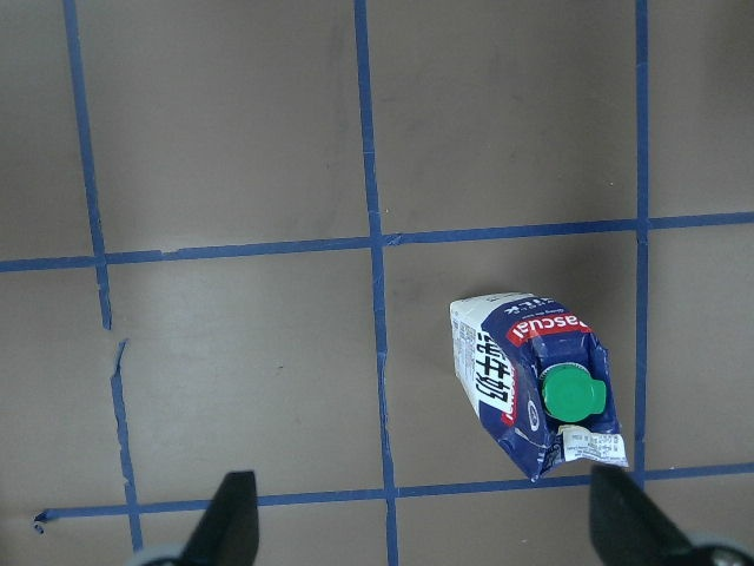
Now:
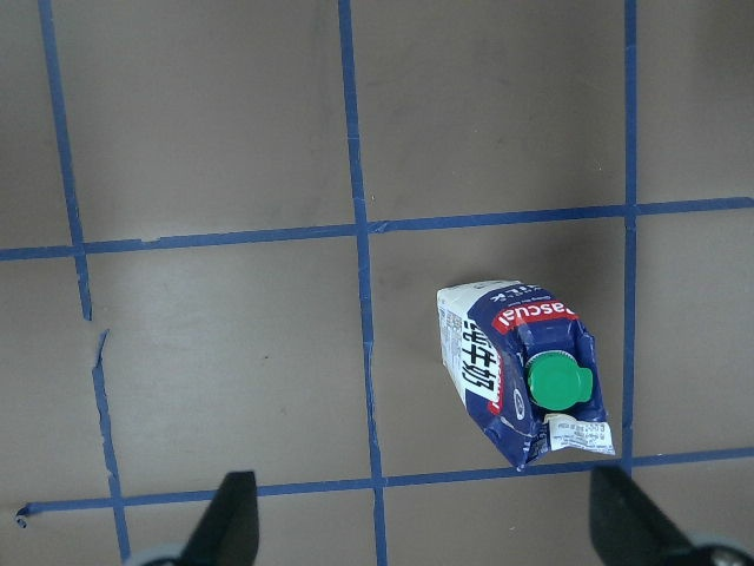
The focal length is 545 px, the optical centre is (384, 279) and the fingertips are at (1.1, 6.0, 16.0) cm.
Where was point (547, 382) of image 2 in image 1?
[561, 394]
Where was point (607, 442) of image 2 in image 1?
[620, 454]
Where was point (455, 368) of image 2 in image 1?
[468, 379]
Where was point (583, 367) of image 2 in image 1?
[597, 379]
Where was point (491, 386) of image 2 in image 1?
[505, 397]
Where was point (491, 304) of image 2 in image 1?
[505, 317]
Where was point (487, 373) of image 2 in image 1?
[501, 384]
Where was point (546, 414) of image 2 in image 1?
[559, 426]
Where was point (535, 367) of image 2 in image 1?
[549, 379]
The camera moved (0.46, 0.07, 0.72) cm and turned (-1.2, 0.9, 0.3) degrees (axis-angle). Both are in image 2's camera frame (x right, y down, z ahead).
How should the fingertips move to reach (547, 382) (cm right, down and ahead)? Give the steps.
Match in image 1: (561, 394)
Lens distortion: small
With the camera's turn undone = (561, 394) rotated by (1.2, -0.9, -0.3) degrees = (551, 381)
Shift in x = 551 - 547 = 4 px, too small to triangulate
Depth ~ 30.3 cm
Right of the camera = (x - centre x) * depth / focal length = (547 - 384) * 30.3 / 545 = 9.1 cm
Down from the camera = (y - centre y) * depth / focal length = (382 - 279) * 30.3 / 545 = 5.7 cm
From the fingertips = (right, down, depth) - fingertips = (9.1, 5.7, 30.3) - (1.1, 6.0, 16.0) = (8.0, -0.3, 14.3) cm
Between the fingers? no
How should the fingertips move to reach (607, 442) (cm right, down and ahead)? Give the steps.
Match in image 1: (620, 454)
Lens distortion: small
With the camera's turn undone = (620, 454) rotated by (1.2, -0.9, -0.3) degrees = (609, 439)
Shift in y = 439 - 442 = -3 px, too small to triangulate
Depth ~ 29.6 cm
Right of the camera = (x - centre x) * depth / focal length = (607 - 384) * 29.6 / 545 = 12.1 cm
Down from the camera = (y - centre y) * depth / focal length = (442 - 279) * 29.6 / 545 = 8.9 cm
From the fingertips = (right, down, depth) - fingertips = (12.1, 8.9, 29.6) - (1.1, 6.0, 16.0) = (11.0, 2.9, 13.6) cm
Between the fingers? no
